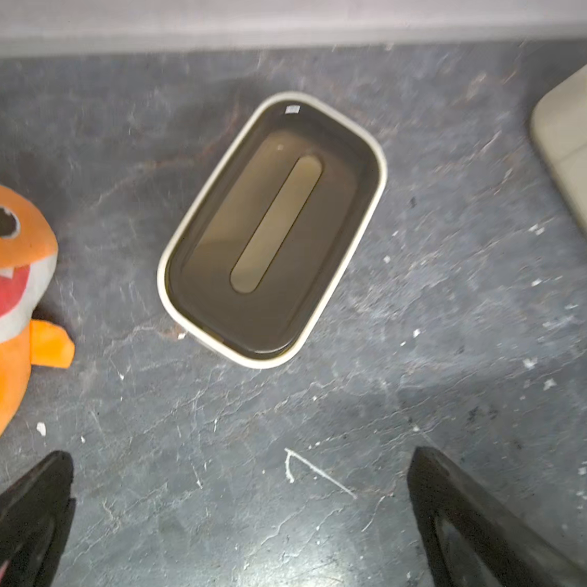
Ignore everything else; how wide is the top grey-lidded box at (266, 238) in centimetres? 11.8
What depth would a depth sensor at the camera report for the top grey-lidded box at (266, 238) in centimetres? 26.1
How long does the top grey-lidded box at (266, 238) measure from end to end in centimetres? 19.8
